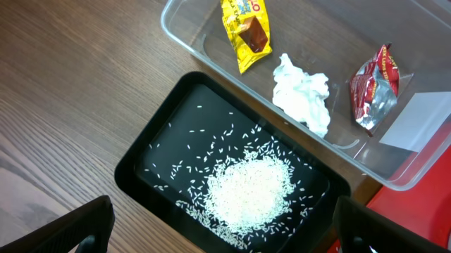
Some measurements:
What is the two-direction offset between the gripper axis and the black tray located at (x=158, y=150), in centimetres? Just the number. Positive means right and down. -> (-9.8, +10.5)
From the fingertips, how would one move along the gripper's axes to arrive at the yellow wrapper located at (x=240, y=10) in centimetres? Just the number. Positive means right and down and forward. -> (+1.7, -7.8, +23.4)
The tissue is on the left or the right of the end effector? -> right
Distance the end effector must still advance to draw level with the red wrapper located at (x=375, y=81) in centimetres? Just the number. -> 20.4
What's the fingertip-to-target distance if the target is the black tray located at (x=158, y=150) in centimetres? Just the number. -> 25.8
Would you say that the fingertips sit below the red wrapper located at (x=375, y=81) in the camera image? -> yes
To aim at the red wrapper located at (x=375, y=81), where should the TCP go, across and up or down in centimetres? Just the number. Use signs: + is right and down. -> (+18.3, -0.1)
